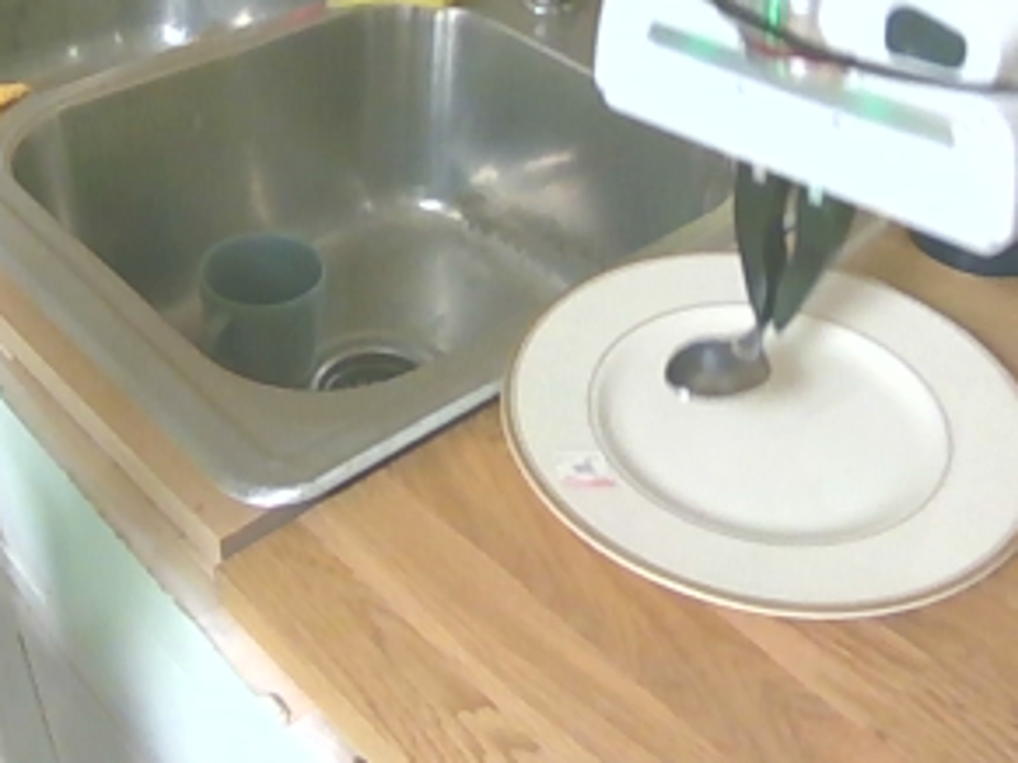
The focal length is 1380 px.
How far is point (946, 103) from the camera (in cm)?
50.1
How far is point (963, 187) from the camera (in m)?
0.524
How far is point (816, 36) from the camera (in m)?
0.510
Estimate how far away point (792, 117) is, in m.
0.565
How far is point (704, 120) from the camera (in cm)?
60.0
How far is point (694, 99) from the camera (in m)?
0.598
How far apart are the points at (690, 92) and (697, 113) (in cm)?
1.0
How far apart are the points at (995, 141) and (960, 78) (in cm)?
3.0
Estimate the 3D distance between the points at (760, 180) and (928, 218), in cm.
8.2
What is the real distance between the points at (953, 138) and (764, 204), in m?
0.107
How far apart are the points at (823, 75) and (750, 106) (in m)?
0.046
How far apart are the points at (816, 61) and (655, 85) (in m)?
0.091
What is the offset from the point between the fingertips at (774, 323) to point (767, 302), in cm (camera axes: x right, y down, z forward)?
-0.8, -1.0, -2.0
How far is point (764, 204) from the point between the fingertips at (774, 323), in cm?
7.6
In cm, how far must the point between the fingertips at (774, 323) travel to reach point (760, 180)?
8.8
